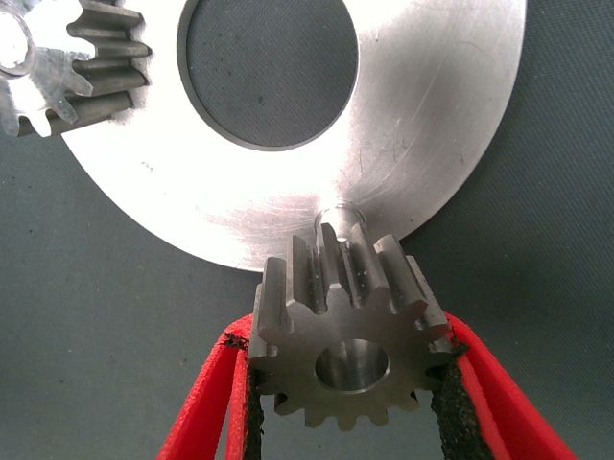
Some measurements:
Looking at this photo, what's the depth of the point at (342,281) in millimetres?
70 millimeters.
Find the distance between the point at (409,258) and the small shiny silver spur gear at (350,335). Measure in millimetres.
25 millimeters.
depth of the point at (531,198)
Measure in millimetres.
124 millimeters.
